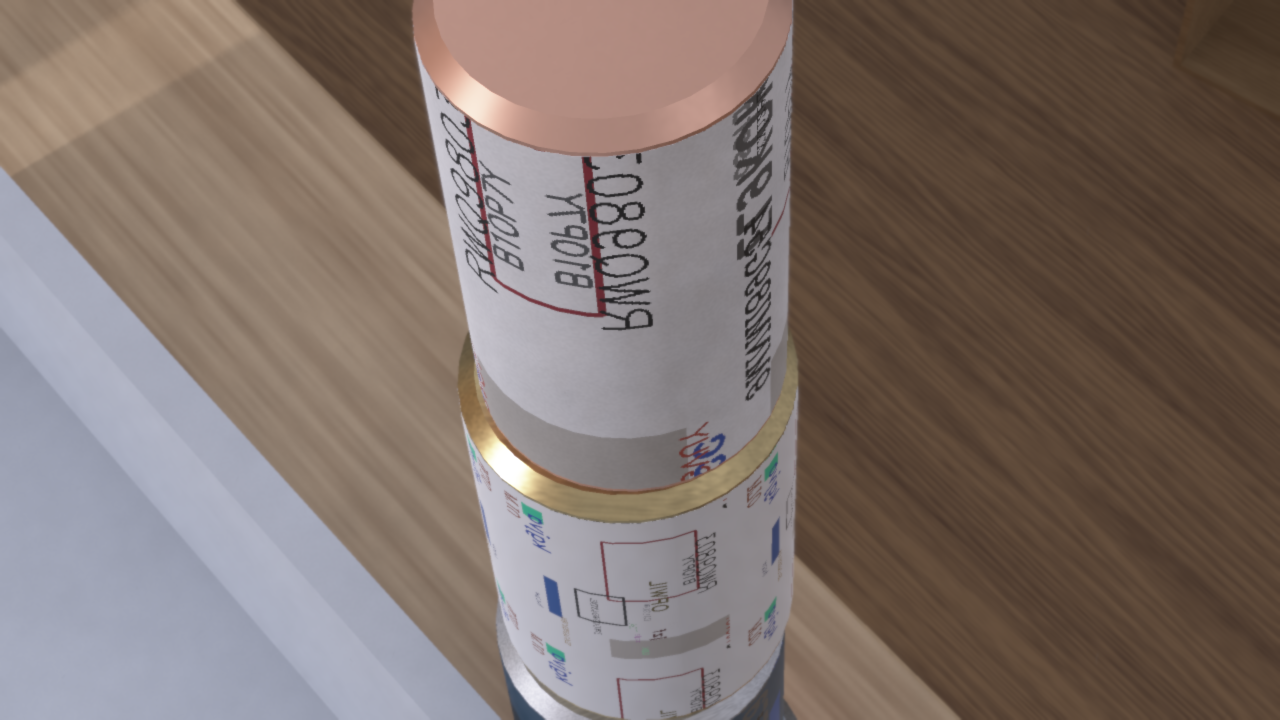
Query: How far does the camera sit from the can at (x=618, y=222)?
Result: 16.0 inches
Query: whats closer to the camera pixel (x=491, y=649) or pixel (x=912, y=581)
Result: pixel (x=491, y=649)
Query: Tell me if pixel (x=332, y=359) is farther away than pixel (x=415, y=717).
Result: yes
